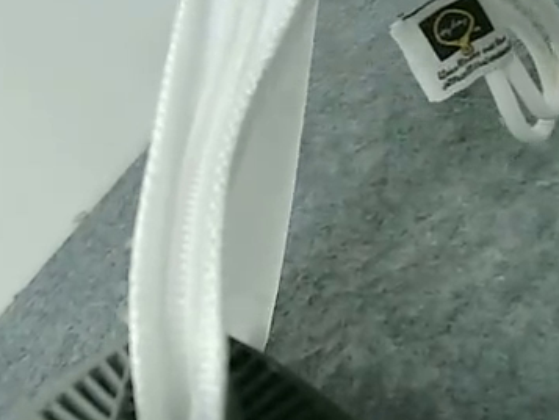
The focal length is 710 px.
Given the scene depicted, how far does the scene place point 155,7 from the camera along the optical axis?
481 mm

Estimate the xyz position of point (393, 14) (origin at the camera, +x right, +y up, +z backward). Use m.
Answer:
(0.061, 0.104, -0.384)

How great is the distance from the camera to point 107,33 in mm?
467

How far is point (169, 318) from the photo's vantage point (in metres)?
0.11

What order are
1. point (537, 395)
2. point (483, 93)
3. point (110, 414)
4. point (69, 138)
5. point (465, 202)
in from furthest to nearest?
point (69, 138) → point (483, 93) → point (465, 202) → point (537, 395) → point (110, 414)

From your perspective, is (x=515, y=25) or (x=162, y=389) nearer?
(x=162, y=389)

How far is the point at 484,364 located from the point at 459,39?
0.11m

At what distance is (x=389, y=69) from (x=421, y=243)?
11.0cm

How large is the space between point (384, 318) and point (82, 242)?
19.8cm

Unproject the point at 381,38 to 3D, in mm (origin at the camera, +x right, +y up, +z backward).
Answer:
(53, 90, -378)

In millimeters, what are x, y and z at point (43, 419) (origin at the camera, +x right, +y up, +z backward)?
(-34, -30, -99)

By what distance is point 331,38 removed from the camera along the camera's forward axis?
400mm

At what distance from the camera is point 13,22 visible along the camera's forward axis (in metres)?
0.43

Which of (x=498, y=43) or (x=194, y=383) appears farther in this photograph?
(x=498, y=43)

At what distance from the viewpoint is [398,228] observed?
29.8 centimetres

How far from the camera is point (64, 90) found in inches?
18.09

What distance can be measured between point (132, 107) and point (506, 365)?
32.5 cm

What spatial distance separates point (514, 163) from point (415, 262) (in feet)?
0.18

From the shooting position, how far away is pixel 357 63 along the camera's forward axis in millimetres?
375

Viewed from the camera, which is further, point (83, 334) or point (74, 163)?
point (74, 163)

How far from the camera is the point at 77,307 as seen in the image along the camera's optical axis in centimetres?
36.3

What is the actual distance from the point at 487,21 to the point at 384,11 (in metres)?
0.19

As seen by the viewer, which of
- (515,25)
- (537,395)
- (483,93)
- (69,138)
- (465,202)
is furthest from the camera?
(69,138)
